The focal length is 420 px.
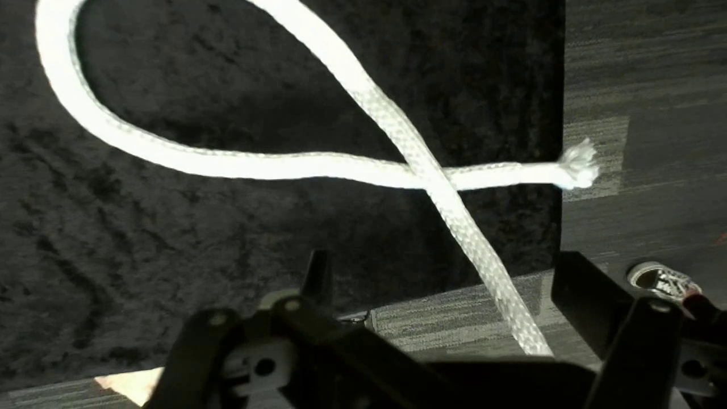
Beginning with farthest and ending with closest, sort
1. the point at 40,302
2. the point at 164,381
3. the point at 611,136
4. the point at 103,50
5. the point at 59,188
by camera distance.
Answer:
the point at 611,136
the point at 40,302
the point at 59,188
the point at 103,50
the point at 164,381

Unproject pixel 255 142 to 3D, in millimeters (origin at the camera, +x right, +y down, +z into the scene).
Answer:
(-60, -36, 228)

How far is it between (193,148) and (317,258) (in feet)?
0.39

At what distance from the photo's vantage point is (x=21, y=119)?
21.0 centimetres

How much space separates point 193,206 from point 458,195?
6.05 inches

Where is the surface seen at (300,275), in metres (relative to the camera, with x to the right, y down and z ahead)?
(-0.041, 0.044, 0.266)

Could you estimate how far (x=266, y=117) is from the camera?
22.3 centimetres

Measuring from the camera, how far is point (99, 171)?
225mm

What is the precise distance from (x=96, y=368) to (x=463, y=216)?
0.26m

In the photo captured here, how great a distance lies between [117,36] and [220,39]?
0.156 ft

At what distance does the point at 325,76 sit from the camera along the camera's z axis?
0.22 meters

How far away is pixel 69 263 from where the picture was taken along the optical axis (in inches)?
9.66

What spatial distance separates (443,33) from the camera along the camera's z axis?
21.4 centimetres

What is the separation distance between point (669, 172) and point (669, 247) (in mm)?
292

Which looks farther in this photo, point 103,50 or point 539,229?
point 539,229

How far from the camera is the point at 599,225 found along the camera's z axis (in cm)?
142.9

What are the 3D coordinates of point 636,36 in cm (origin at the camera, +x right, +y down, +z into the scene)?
(77.0, -48.6, 118.3)

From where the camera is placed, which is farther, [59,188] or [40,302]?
[40,302]

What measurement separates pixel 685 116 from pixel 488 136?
142.9 cm

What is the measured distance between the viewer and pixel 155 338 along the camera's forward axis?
27.5 centimetres

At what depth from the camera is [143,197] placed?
0.23m

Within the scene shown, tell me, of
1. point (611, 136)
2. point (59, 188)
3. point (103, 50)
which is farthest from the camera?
point (611, 136)
